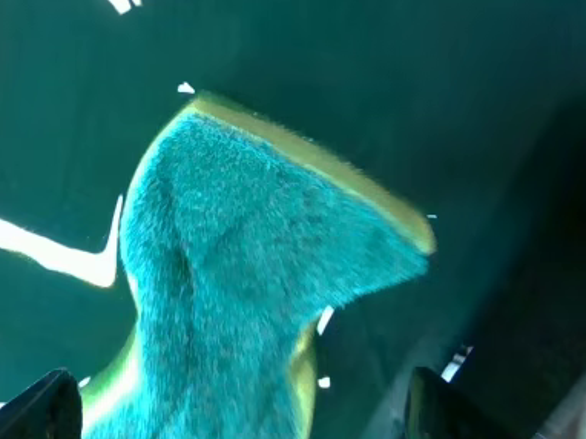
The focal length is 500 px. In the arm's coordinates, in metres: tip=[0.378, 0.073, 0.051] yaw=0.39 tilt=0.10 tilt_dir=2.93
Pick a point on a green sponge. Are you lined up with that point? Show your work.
Green sponge: at (243, 280)
Where the gripper would land: (249, 309)
Offset right in the picture ~ -0.002 m
Offset up in the picture ~ 0.008 m
Picture right, in the arm's axes = (cos(yaw), sin(yaw)) = (cos(0.39), sin(0.39)) = (0.925, 0.380)
Picture up, in the arm's axes = (-sin(yaw), cos(yaw)) = (-0.380, 0.925)
Move = offset right * picture right + offset up * picture up = -0.002 * (0.925, 0.380) + 0.008 * (-0.380, 0.925) = (-0.005, 0.007) m
Goal = tip + move = (0.378, 0.073) + (-0.005, 0.007) = (0.373, 0.080) m
Length of the move = sqrt((-0.005)**2 + 0.007**2) = 0.009 m
Lined up (within 0.02 m)? 0.009 < 0.02, so yes
